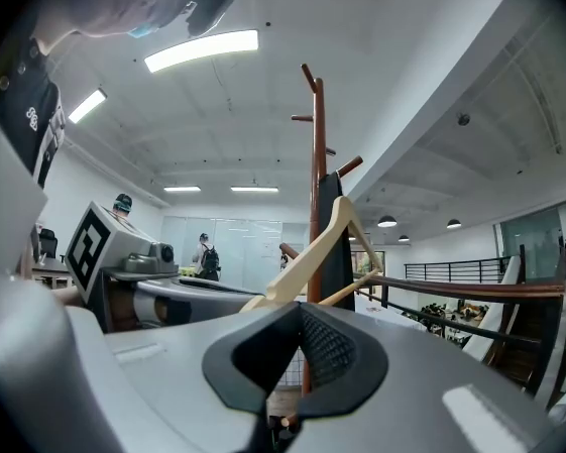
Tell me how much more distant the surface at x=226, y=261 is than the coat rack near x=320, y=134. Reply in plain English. Looks like 4.23 m.
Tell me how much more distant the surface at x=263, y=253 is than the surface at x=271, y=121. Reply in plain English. Looks like 1.95 m.
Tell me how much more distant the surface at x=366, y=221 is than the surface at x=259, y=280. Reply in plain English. Looks like 0.81 m.
